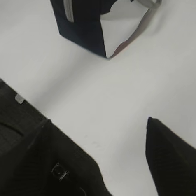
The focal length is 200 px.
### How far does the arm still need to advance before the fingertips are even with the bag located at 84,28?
32.5 cm

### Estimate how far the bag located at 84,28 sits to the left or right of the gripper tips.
left by 2.4 cm

